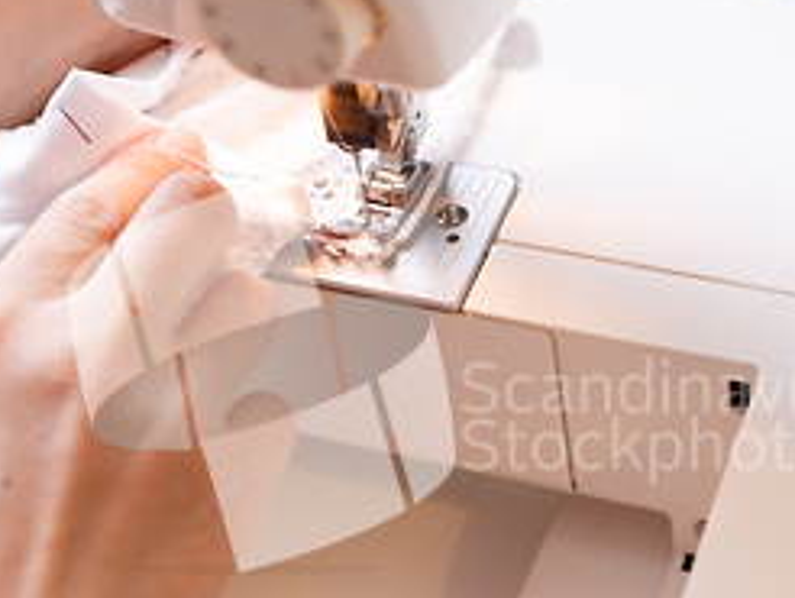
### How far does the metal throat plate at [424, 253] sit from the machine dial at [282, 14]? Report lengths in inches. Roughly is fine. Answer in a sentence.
The machine dial at [282, 14] and the metal throat plate at [424, 253] sit about 5 inches from each other.

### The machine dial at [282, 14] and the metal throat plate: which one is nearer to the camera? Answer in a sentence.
Of the machine dial at [282, 14] and the metal throat plate, the one in front from the camera's view is the machine dial.

